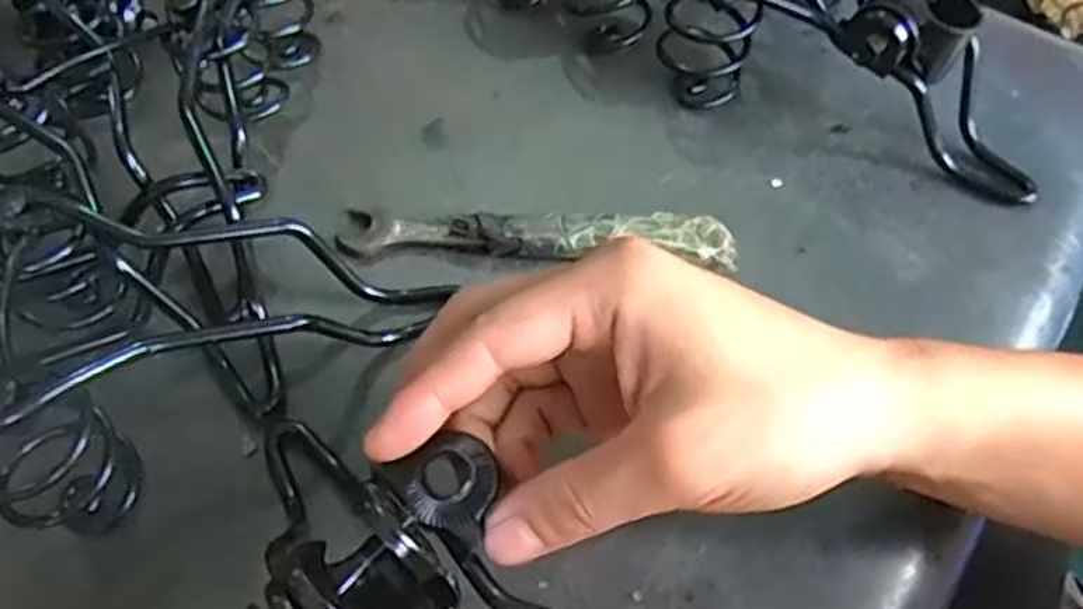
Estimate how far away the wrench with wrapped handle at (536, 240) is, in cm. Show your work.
Edges: (335, 237), (738, 255)
Actual size ≈ 17.5 cm
Size in the image = √((738 - 335)² + (255 - 237)²) = 403 px
Focal length ≈ 880 px
Distance = focal length · actual size / size in the image = 880 · 17.5 / 403 = 38.2 cm
